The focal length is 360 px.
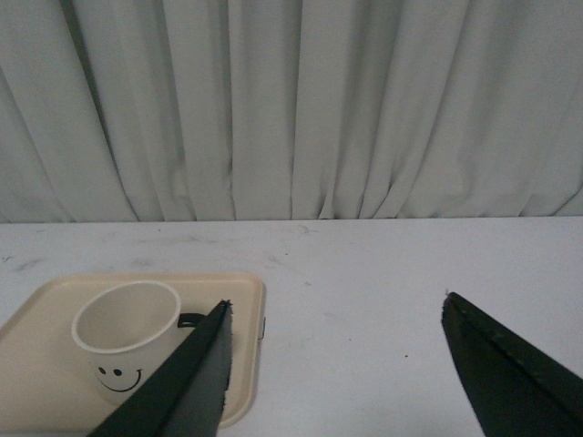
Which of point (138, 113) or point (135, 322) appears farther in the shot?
point (138, 113)

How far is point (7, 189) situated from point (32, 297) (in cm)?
25.6

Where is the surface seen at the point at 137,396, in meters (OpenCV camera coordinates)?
(-0.028, 0.032, 0.066)

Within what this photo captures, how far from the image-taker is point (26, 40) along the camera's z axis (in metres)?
0.463

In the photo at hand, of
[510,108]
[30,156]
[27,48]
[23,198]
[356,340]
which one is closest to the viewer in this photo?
[356,340]

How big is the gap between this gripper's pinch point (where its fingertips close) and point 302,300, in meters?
0.385

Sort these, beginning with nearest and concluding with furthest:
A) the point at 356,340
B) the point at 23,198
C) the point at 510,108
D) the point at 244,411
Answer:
the point at 244,411 < the point at 356,340 < the point at 510,108 < the point at 23,198

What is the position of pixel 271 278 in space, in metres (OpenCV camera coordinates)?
(-0.030, 0.079, 0.518)

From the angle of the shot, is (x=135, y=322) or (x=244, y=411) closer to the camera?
(x=244, y=411)

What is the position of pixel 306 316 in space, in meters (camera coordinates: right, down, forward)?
(0.018, 0.117, 0.454)

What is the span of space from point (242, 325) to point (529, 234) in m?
0.506

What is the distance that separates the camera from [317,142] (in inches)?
21.46

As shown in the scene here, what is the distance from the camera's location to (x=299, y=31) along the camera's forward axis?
0.476m

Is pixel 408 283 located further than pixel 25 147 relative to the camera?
No

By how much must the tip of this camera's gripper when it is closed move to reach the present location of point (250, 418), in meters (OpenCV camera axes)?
(-0.047, 0.162, 0.240)

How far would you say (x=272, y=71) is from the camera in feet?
1.632

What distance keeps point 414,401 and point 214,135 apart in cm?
42.7

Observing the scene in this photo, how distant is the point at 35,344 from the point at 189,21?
42.6 centimetres

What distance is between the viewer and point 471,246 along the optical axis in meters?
0.584

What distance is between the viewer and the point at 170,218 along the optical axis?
644mm

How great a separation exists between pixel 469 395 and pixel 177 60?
0.497 metres

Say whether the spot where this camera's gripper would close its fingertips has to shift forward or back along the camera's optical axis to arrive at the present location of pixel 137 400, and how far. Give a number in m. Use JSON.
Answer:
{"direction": "back", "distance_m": 0.036}

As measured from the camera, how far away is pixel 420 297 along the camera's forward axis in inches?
18.98

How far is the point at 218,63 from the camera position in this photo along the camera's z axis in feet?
1.579

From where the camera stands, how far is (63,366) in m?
0.388

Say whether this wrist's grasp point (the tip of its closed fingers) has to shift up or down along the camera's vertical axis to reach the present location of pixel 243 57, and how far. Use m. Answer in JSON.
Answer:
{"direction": "up", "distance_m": 0.241}

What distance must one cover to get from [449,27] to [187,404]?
20.53 inches
